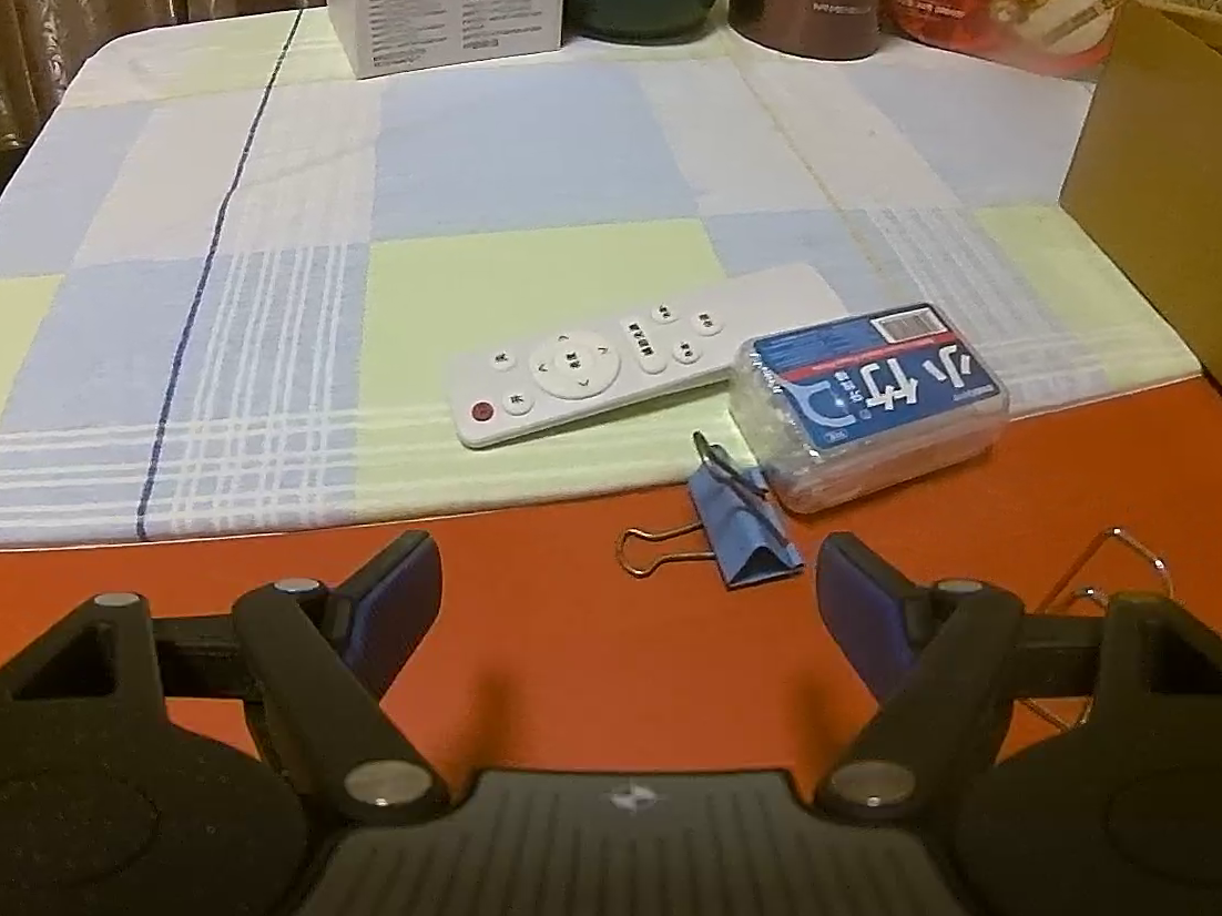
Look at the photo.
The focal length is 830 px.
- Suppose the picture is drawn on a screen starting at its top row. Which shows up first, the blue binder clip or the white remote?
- the white remote
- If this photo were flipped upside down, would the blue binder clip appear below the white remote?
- no
